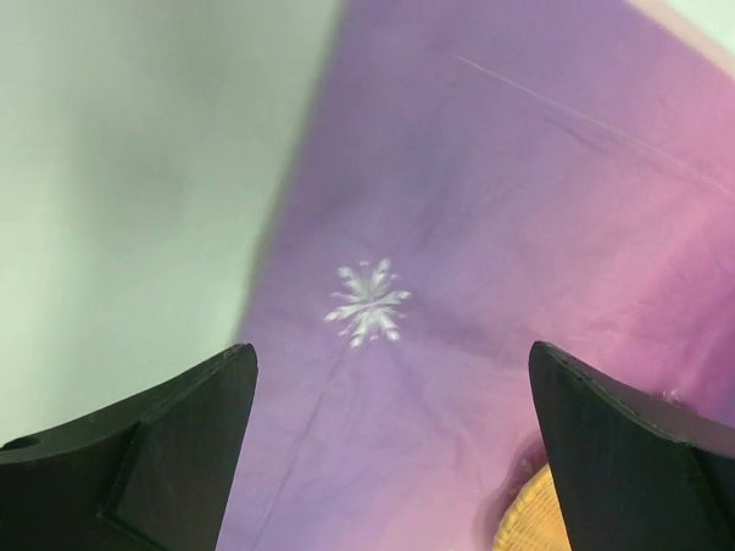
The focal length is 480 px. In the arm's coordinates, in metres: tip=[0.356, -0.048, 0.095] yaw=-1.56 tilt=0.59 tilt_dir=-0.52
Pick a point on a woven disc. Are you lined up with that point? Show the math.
Woven disc: pixel (534, 541)
Spot straight below the gripper: (340, 279)
Offset right in the picture ≈ 0.127 m
Offset up in the picture ≈ -0.209 m
Picture right, in the arm's axes = (cos(yaw), sin(yaw)) = (cos(-1.56), sin(-1.56)) = (0.011, -1.000)
Picture up, in the arm's axes = (-sin(yaw), cos(yaw)) = (1.000, 0.011)
Move = offset right × picture right + offset up × picture up = 0.127 × (0.011, -1.000) + (-0.209) × (1.000, 0.011) = (-0.208, -0.129) m
Goal = tip + move = (0.356, -0.048) + (-0.208, -0.129) = (0.148, -0.177) m
Length of the move = √((-0.208)² + (-0.129)²) = 0.245 m
Lined up (within 0.02 m)? 0.245 ≥ 0.02, so no
